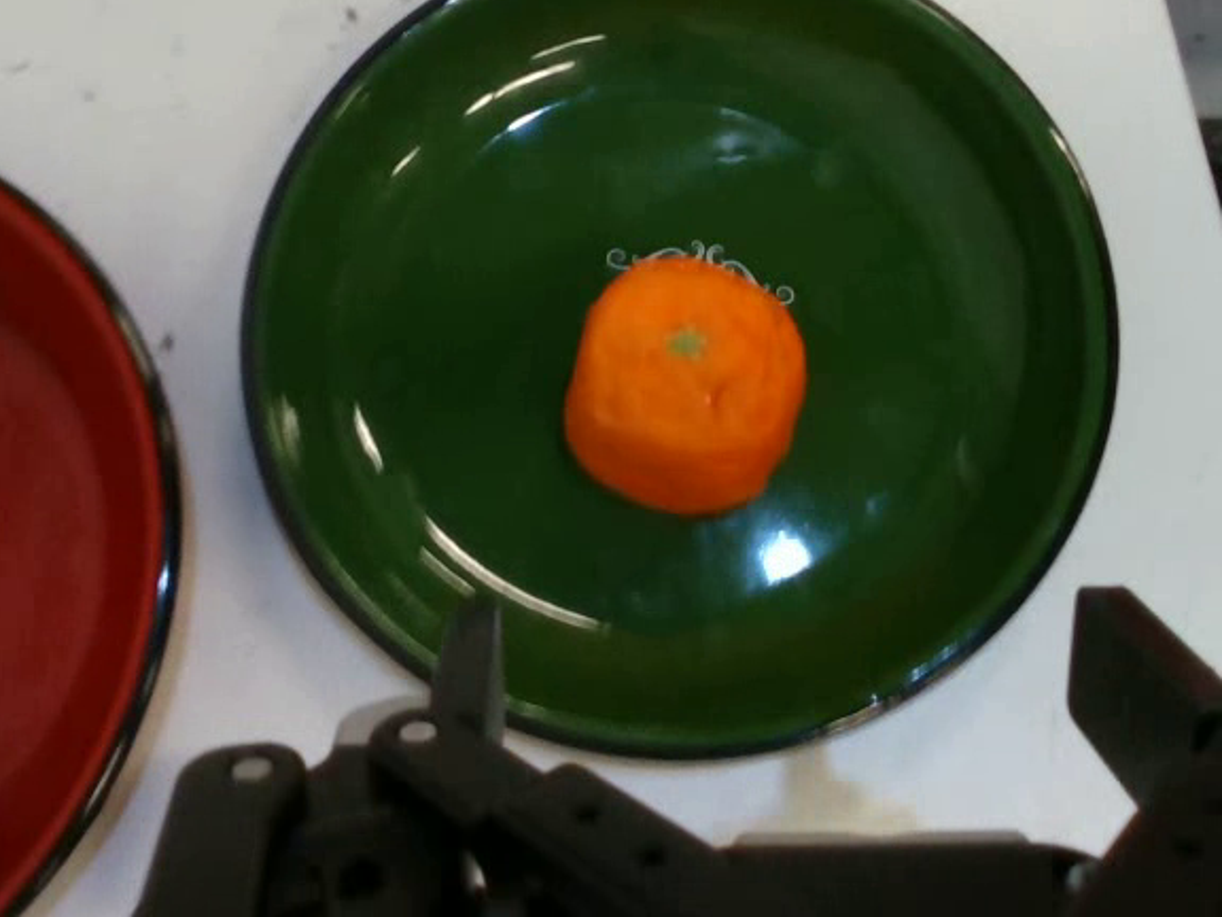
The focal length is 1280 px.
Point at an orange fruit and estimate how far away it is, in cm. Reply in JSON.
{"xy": [686, 383], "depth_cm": 31.1}
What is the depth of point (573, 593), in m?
0.345
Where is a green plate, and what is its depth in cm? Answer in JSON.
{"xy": [419, 260], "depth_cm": 37.4}
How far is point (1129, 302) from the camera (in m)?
0.361
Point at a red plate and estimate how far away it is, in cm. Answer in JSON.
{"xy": [13, 538], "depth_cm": 35.9}
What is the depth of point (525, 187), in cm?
37.9
